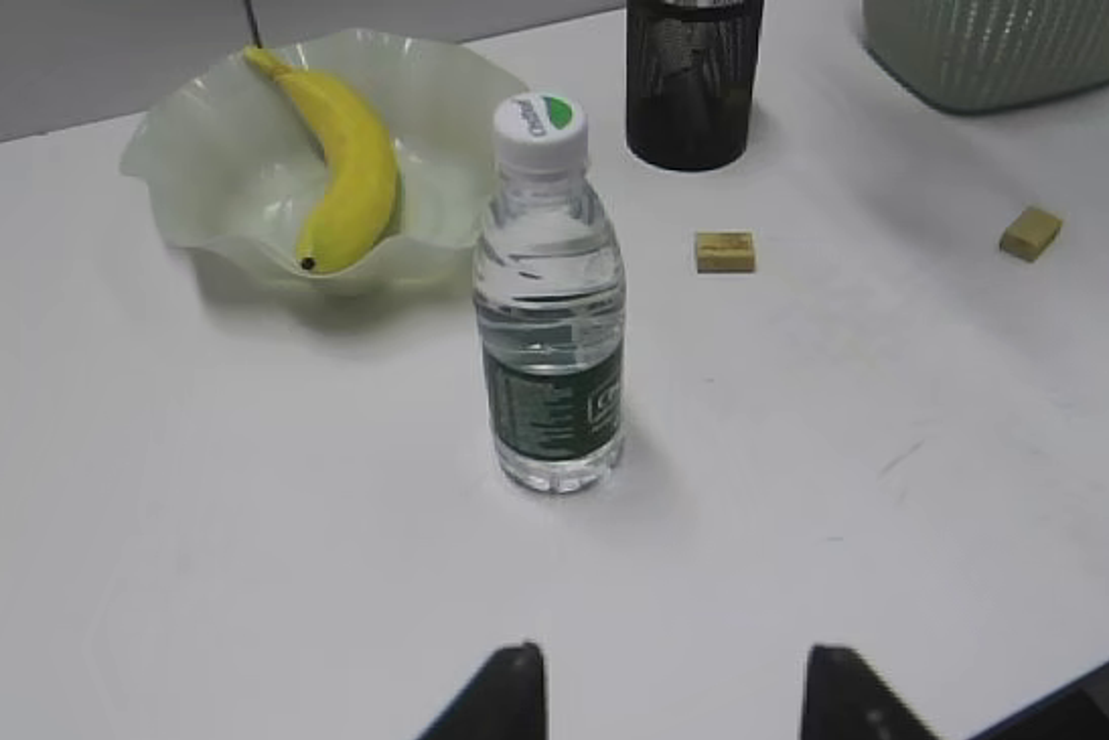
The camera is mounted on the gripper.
viewer distance to the bottle: 0.37m
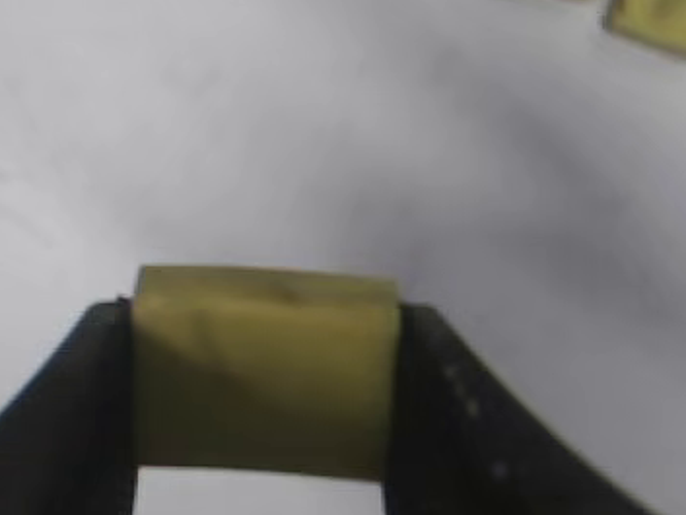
viewer distance to the yellow eraser: 0.11m
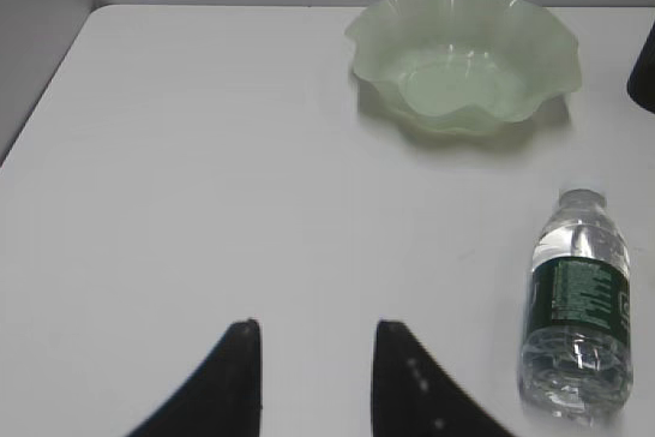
viewer distance to the bottle: 0.35m
